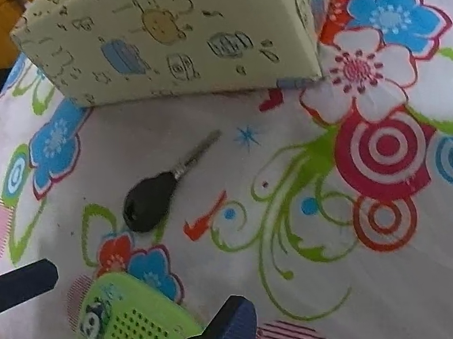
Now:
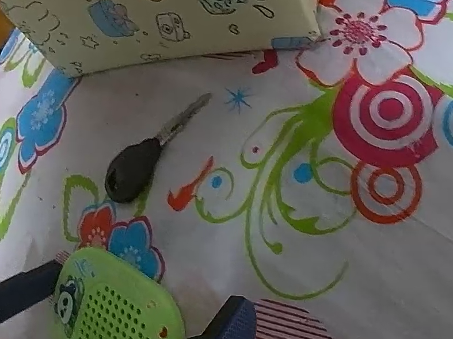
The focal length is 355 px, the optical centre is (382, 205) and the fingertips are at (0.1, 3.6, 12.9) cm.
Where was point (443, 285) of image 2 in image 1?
[438, 306]
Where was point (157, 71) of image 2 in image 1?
[168, 106]
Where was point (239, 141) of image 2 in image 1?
[249, 176]
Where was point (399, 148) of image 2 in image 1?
[396, 182]
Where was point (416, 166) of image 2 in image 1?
[411, 199]
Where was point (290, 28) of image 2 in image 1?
[294, 71]
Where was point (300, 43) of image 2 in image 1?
[303, 83]
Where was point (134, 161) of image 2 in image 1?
[151, 194]
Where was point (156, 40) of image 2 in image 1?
[167, 78]
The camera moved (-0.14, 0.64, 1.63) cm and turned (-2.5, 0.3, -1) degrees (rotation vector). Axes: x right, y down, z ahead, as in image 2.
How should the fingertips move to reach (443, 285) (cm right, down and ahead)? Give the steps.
In image 1: (438, 306)
Lens distortion: small
Without the rotation = (438, 306) rotated by (2.5, -0.3, 1) degrees = (434, 290)
Parallax in x = 434 - 443 = -9 px, too small to triangulate
Depth ≈ 13.5 cm
Right of the camera ≈ 2.4 cm
Down from the camera ≈ 3.2 cm
From the fingertips = (right, down, depth) - fingertips = (2.4, 3.2, 13.5) - (0.1, 3.6, 12.9) = (2.3, -0.4, 0.6) cm
Between the fingers? maybe
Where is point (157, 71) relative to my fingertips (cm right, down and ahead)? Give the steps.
In image 1: (168, 106)
Lens distortion: too large to triangulate
Depth ≈ 16.8 cm
Right of the camera ≈ -13.3 cm
Down from the camera ≈ -7.9 cm
From the fingertips = (right, down, depth) - fingertips = (-13.3, -7.9, 16.8) - (0.1, 3.6, 12.9) = (-13.4, -11.5, 3.9) cm
Between the fingers? no
